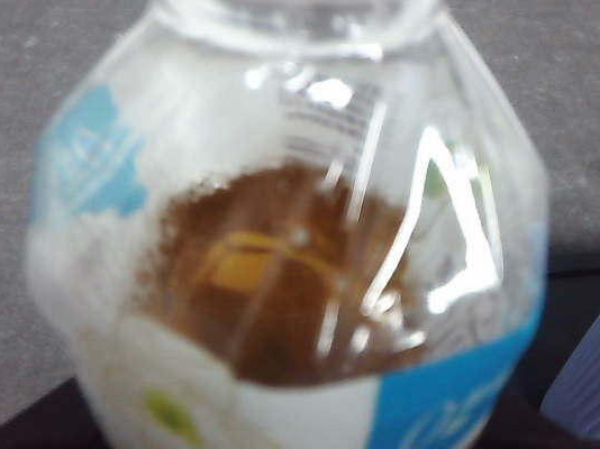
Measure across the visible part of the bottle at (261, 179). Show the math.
Real size ≈ 30.3 cm
Endpoints: (35, 179), (545, 179)
Apparent size = 545 − 35 = 510 px
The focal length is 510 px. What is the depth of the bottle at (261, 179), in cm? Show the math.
Distance from the camera = focal length × real size ÷ apparent size = 510 × 30.3 ÷ 510 = 30.3 cm
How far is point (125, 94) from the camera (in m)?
0.354
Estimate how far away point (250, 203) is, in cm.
29.1
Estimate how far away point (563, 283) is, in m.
0.258
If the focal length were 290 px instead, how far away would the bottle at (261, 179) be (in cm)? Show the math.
Distance from the camera = focal length × real size ÷ apparent size = 290 × 30.3 ÷ 510 = 17.2 cm
